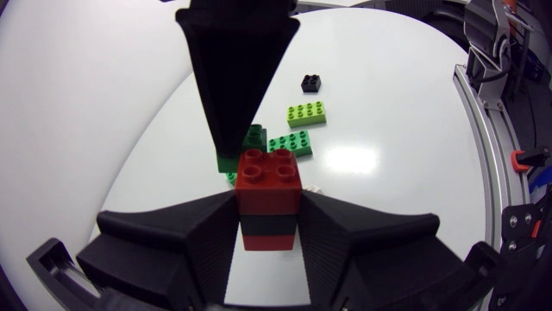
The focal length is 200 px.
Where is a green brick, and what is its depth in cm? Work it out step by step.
Pixel: (307, 113)
Endpoints: (287, 117), (324, 111)
Span in pixels = √((324 − 287)² + (117 − 111)²) = 37 px
True span ≈ 6.0 cm
Distance = focal length × true span ÷ span in pixels = 200 × 6.0 ÷ 37 = 32.4 cm
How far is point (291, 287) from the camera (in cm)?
17.9
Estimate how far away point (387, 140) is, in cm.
24.3
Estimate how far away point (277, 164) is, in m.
0.106
